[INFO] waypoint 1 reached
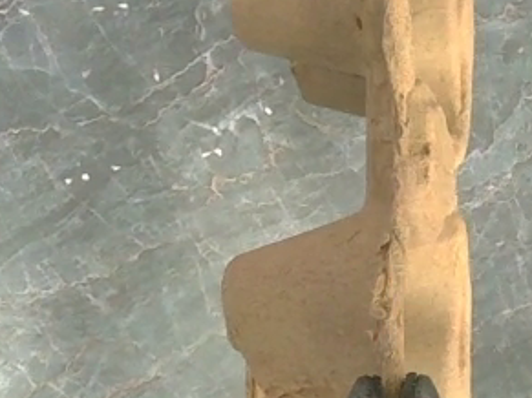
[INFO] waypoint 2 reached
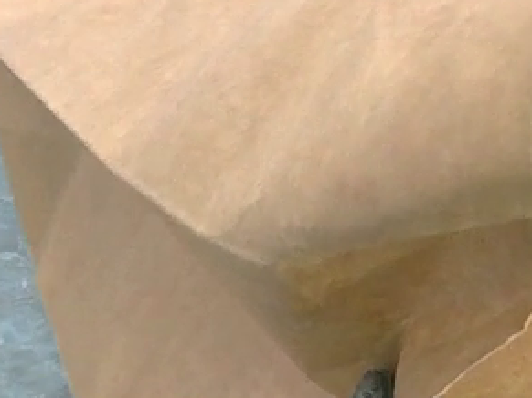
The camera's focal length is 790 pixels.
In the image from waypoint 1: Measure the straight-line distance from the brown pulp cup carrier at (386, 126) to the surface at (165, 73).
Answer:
The distance is about 23.9 cm.
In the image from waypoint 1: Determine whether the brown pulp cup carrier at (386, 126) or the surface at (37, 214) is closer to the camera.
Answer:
Pretty sure it's the brown pulp cup carrier at (386, 126).
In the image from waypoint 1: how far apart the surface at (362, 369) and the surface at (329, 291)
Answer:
roughly 1.7 cm
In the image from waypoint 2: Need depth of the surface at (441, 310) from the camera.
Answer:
I'd estimate 12.5 cm.
